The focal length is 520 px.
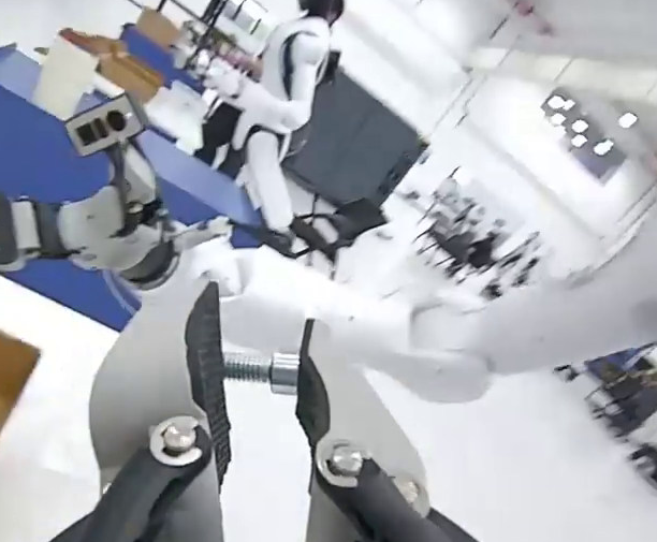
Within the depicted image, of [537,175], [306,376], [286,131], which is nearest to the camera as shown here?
[306,376]

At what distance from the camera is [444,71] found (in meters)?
7.78

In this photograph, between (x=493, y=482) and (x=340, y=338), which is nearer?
(x=340, y=338)

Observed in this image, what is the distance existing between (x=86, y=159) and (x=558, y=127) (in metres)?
7.25

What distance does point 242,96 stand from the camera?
2088 mm

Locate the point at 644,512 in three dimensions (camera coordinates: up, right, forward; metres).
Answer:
(-2.005, 2.647, 4.344)

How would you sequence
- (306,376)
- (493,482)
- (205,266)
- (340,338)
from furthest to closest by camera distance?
(493,482)
(340,338)
(205,266)
(306,376)

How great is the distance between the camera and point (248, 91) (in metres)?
2.09

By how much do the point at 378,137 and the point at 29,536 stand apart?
16.701 ft

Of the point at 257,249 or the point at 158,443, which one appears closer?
the point at 158,443

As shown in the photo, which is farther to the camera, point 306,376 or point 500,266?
point 500,266

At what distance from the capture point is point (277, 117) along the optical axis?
2144 mm

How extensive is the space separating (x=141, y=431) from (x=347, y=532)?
44 mm

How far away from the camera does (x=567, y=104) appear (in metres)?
7.10

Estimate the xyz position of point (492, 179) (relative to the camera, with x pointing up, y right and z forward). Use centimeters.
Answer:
(114.1, 205.9, 700.6)

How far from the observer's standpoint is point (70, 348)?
639 mm

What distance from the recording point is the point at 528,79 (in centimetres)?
738.8

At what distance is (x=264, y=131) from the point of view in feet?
7.63

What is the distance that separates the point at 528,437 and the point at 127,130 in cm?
431.3

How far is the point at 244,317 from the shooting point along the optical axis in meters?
0.53

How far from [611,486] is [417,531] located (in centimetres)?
509.0

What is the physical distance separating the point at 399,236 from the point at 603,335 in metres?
5.78

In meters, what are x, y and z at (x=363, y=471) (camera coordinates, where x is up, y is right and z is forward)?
(-0.034, 0.006, 0.087)
